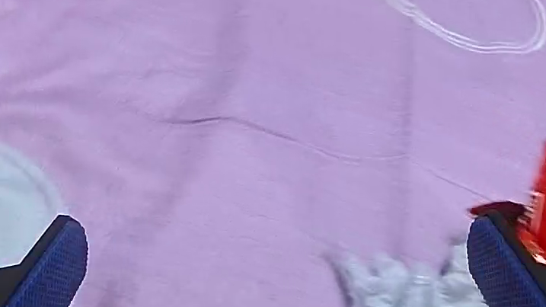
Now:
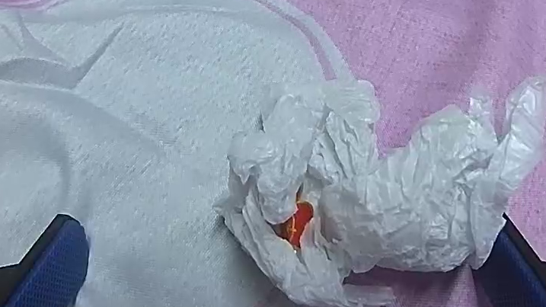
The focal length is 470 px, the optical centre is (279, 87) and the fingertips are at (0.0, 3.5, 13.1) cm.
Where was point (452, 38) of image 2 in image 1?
[153, 196]
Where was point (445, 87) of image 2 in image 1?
[135, 239]
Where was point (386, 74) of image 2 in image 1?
[94, 228]
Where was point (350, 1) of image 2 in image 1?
[82, 165]
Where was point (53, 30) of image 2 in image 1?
out of view
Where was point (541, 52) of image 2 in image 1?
[229, 203]
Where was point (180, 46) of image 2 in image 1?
out of view
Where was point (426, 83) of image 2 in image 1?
[122, 235]
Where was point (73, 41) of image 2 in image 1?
out of view
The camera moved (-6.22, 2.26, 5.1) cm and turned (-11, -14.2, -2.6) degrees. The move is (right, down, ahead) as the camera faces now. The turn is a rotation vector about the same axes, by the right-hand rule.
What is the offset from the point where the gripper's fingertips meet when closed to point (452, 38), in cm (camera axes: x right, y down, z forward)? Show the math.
Same point in image 1: (153, 196)
Lens distortion: too large to triangulate
Depth by eye ≈ 14.7 cm
Right of the camera ≈ 5.7 cm
Down from the camera ≈ -1.6 cm
From the fingertips = (right, down, depth) - fingertips = (5.7, -1.6, 14.7) - (0.0, 3.5, 13.1) = (5.7, -5.1, 1.6) cm
If I closed now, would that point be between the fingertips? no
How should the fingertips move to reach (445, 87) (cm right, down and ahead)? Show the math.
Same point in image 1: (135, 239)
Lens distortion: too large to triangulate
Depth by eye ≈ 13.6 cm
Right of the camera ≈ 5.0 cm
Down from the camera ≈ 0.0 cm
From the fingertips = (right, down, depth) - fingertips = (5.0, 0.0, 13.6) - (0.0, 3.5, 13.1) = (5.0, -3.5, 0.5) cm
If I closed now, would that point be between the fingertips? no
